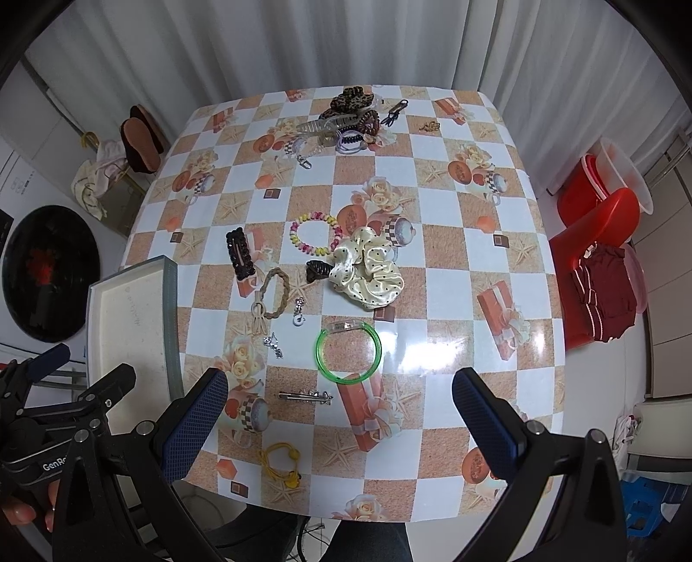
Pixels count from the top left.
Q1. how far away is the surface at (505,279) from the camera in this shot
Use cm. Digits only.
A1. 31.3

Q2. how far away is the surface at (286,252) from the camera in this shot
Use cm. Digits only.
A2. 35.3

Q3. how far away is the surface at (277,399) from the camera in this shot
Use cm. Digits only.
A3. 29.9

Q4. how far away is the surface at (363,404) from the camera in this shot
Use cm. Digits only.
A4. 28.9

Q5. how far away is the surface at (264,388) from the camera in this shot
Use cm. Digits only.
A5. 30.3

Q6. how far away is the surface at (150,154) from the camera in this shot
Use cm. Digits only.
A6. 65.6

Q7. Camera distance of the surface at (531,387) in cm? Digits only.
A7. 26.4

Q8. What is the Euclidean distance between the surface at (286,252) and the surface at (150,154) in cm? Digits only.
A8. 78.6

